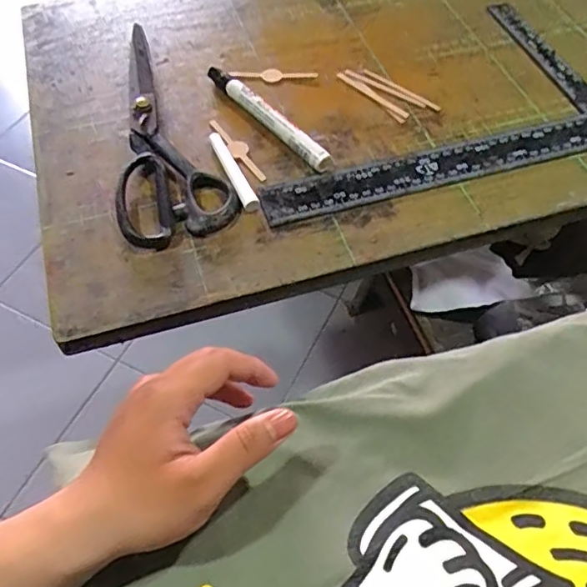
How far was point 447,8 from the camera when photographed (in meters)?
0.574

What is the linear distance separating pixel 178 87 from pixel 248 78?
63 mm

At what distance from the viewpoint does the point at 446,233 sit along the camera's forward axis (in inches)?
16.11

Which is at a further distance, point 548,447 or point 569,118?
point 569,118

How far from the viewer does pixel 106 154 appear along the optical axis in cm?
45.3

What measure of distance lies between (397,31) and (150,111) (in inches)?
10.02

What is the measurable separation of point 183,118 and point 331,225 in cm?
16.9

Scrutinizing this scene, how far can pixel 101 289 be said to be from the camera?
1.244 feet

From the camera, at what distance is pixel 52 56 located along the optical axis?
537 mm

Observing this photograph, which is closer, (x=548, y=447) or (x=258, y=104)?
(x=548, y=447)

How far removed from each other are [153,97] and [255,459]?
13.46 inches

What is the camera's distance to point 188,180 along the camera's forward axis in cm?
42.8

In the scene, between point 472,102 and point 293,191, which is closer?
point 293,191

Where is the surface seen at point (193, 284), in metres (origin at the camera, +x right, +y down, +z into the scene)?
(-0.067, -0.006, 0.384)

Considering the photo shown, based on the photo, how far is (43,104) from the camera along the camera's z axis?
0.493m

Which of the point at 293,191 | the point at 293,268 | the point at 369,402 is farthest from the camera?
the point at 293,191

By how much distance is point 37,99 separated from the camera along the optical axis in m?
0.499

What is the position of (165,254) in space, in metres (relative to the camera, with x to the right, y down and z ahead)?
(-0.089, -0.027, 0.397)

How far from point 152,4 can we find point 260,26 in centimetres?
11.6

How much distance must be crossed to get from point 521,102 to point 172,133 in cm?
30.1

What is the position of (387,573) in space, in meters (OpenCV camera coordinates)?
(0.046, 0.138, 0.281)

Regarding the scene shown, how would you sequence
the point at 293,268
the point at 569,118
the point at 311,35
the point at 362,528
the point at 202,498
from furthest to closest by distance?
the point at 311,35 → the point at 569,118 → the point at 293,268 → the point at 362,528 → the point at 202,498

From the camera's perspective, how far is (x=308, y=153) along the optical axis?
0.442 m
